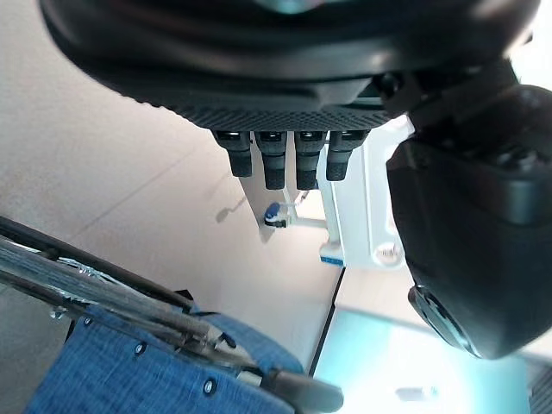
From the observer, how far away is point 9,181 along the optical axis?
20.59 inches

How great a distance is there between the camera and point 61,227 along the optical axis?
0.612 m

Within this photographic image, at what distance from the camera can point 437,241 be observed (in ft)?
0.220

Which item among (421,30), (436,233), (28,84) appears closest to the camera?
(421,30)

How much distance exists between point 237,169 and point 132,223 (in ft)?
2.409

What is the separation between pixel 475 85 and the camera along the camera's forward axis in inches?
1.99

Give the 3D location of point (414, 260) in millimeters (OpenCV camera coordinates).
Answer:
(38, 13, 79)

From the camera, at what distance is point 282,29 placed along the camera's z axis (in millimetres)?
45

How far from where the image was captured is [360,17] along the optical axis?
4.3 cm

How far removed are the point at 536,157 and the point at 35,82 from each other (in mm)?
809

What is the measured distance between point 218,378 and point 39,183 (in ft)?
1.994

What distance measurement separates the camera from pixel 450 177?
56 mm

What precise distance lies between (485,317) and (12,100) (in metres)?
0.796

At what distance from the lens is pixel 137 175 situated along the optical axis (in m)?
0.757

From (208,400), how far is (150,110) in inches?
30.93

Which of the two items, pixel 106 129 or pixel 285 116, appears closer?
pixel 285 116

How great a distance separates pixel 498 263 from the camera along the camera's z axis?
5.7cm

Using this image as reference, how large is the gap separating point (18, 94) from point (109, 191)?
26.4 cm

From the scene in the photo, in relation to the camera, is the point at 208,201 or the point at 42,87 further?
the point at 208,201

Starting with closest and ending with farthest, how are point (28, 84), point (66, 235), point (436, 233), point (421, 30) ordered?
point (421, 30)
point (436, 233)
point (28, 84)
point (66, 235)

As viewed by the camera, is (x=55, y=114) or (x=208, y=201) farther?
(x=208, y=201)

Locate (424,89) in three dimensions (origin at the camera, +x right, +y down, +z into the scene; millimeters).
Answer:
(27, -26, 53)

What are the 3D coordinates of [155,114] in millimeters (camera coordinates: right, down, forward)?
(-403, -309, 786)
